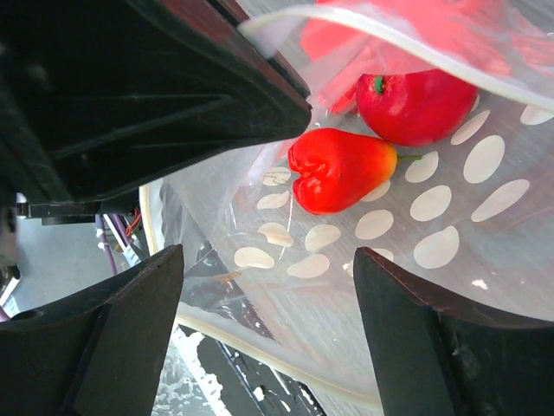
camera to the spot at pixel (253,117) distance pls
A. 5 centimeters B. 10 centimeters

B.

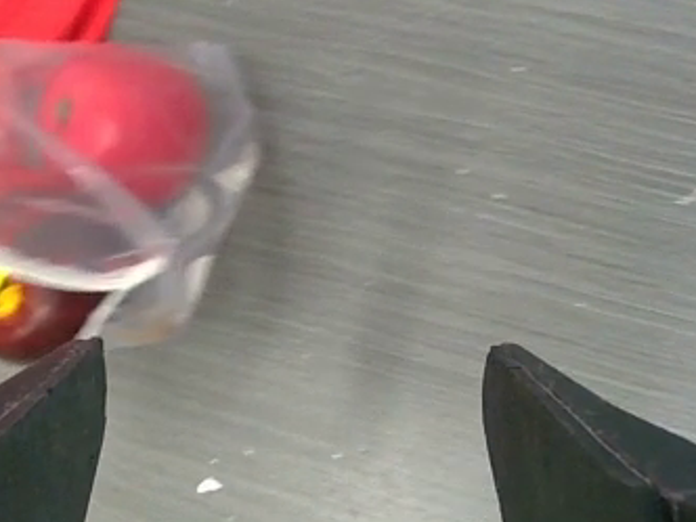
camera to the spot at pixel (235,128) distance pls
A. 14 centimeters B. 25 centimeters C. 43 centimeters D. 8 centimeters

C.

